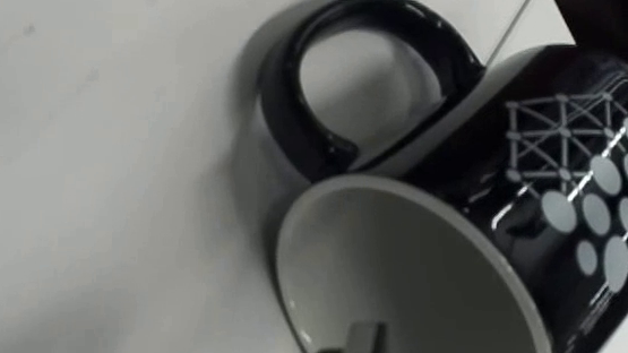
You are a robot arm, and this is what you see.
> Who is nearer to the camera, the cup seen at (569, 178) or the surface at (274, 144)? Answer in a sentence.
Of the surface at (274, 144) and the cup seen at (569, 178), the one nearer the lens is the cup seen at (569, 178).
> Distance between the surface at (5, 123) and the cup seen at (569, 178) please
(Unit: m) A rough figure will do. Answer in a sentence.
distance from the surface at (5, 123) to the cup seen at (569, 178) is roughly 0.12 m
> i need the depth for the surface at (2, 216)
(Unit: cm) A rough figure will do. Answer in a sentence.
The surface at (2, 216) lies at roughly 19 cm from the camera.
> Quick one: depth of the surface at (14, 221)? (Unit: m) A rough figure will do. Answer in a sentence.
In camera coordinates, the surface at (14, 221) has a depth of 0.19 m.
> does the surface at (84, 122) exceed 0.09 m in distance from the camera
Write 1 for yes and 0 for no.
1
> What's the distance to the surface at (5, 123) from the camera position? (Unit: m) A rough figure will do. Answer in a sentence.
The camera sees the surface at (5, 123) at a depth of 0.19 m.
